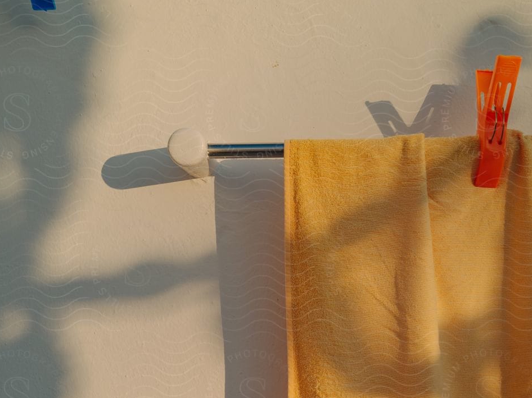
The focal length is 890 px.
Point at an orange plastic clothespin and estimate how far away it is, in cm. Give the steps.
Location: (494, 118)
Edge pixels: (486, 186), (502, 55)
Span in the image = √((502 - 486)² + (186 - 55)²) = 132 px
Real span ≈ 7.7 cm
Depth = focal length × real span / span in the image = 890 × 7.7 / 132 = 51.9 cm
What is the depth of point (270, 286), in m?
0.575
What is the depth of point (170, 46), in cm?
57.5
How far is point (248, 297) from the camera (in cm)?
57.7
